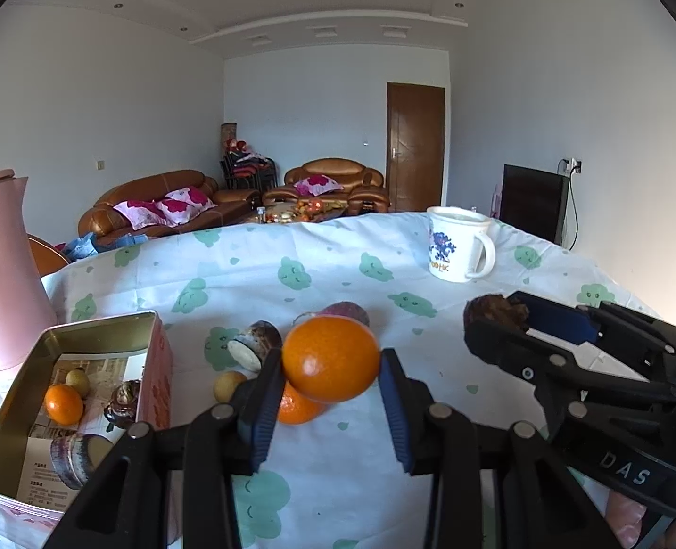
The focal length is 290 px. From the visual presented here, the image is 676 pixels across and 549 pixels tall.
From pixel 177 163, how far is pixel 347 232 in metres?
3.590

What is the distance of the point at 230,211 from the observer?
109.90 inches

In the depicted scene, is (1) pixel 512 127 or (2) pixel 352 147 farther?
(2) pixel 352 147

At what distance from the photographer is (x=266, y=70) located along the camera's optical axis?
142.53 inches

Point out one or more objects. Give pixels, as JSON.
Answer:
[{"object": "tin", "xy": [5, 421]}]

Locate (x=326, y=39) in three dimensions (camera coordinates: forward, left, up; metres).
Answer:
(3.224, 0.147, 3.503)

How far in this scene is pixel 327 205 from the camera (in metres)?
2.402

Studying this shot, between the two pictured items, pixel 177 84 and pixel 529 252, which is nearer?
pixel 529 252

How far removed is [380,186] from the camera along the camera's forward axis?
3.727 m

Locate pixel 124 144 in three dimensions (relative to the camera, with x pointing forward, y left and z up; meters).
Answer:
(2.163, 2.213, 1.387)

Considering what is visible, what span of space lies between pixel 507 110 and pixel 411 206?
2.361 metres

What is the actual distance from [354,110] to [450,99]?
4.897 feet

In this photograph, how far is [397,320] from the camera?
0.308 metres

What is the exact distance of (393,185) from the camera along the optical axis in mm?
4199

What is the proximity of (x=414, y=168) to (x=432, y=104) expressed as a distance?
1085 millimetres

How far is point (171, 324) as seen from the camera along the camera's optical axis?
0.950ft

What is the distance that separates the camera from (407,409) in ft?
0.259

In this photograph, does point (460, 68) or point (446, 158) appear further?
point (446, 158)
